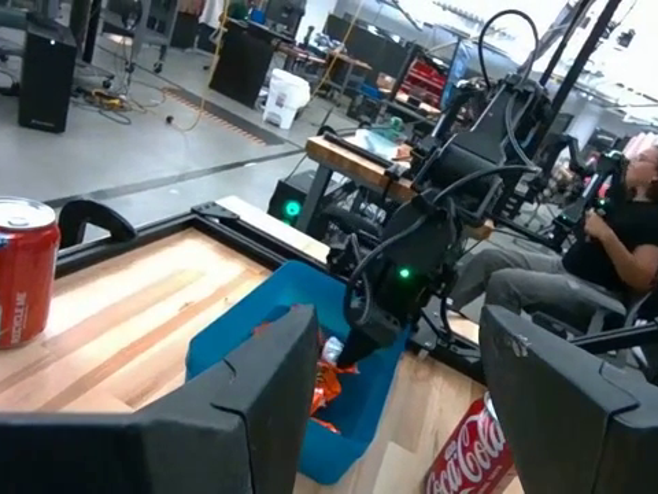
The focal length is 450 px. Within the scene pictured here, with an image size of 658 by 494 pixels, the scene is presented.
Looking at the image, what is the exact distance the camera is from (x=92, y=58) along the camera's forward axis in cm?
472.3

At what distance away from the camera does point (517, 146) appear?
0.48 meters

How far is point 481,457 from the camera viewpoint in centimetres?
37.6

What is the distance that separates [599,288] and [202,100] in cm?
474.8

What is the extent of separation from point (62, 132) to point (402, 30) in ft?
11.47

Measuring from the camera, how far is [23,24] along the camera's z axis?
3.13 meters

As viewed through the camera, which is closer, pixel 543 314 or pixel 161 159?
pixel 543 314

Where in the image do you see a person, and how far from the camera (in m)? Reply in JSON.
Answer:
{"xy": [607, 221], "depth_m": 1.703}

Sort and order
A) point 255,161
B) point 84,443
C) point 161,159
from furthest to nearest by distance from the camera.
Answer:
point 255,161 → point 161,159 → point 84,443

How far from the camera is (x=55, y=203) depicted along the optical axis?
2.32 m

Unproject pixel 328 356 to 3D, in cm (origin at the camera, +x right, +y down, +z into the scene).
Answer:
(0.0, 12.7, 52.0)

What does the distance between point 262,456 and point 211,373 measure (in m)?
0.01

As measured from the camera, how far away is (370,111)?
5071mm

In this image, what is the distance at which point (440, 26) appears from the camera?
4.65 m

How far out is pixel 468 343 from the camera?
27.02 inches

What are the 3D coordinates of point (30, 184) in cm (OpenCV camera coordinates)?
(-152.8, -32.0, 239.5)

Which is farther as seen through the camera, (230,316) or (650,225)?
(650,225)

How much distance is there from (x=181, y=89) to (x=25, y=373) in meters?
5.48
